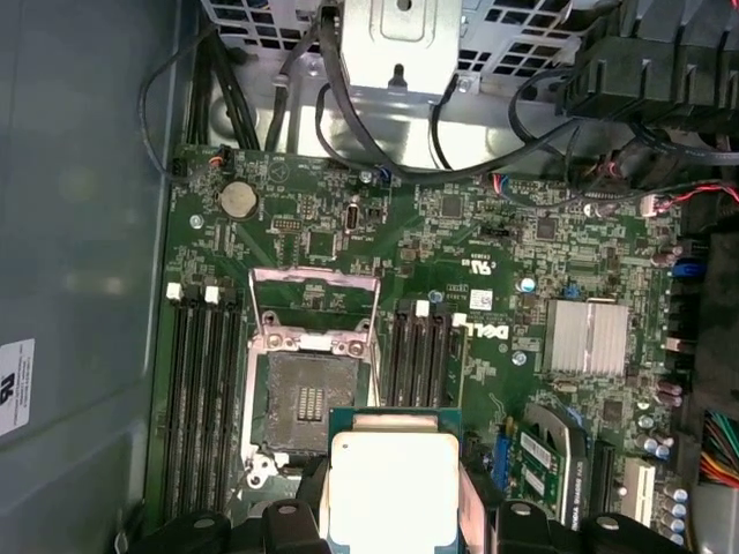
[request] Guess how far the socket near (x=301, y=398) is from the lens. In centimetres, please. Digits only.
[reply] 26.4
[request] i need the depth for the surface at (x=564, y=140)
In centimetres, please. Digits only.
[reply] 26.9
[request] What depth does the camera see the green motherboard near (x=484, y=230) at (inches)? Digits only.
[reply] 10.6
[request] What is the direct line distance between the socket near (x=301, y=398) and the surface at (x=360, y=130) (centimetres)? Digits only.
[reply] 15.1
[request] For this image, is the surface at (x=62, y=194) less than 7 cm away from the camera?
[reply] Nope
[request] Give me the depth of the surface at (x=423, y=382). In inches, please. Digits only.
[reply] 10.5
